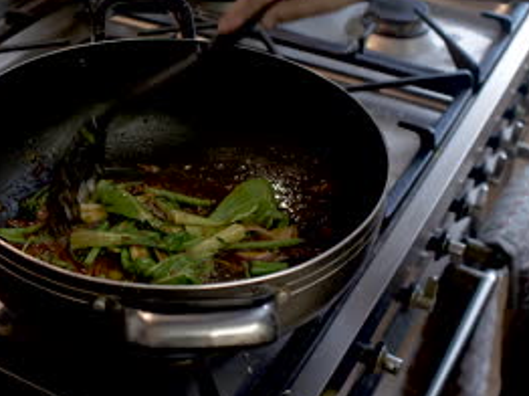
Which is closer to where the photo was taken from, the frying pan seen at (x=200, y=154) or the pot handle seen at (x=202, y=328)?
Answer: In this photo, of the frying pan seen at (x=200, y=154) and the pot handle seen at (x=202, y=328), the one closer to the camera is the pot handle.
Which is closer to where the photo was taken from, the point at (x=467, y=302) or the point at (x=13, y=273)?
Answer: In this photo, of the point at (x=467, y=302) and the point at (x=13, y=273), the one closer to the camera is the point at (x=13, y=273).
Tell me the distance from the viewpoint to the point at (x=59, y=128). A rough figure will do.
Answer: The point at (x=59, y=128) has a depth from the camera of 43 inches.
Let me know the depth of the point at (x=273, y=225). A rough figure will do.
Answer: The estimated depth of the point at (x=273, y=225) from the camera is 39 inches.
What is the Euclidean distance between the point at (x=13, y=273) and the pot handle seen at (x=202, y=328)? A rough figure will do.
Answer: The actual distance between the point at (x=13, y=273) and the pot handle seen at (x=202, y=328) is close to 5 inches.
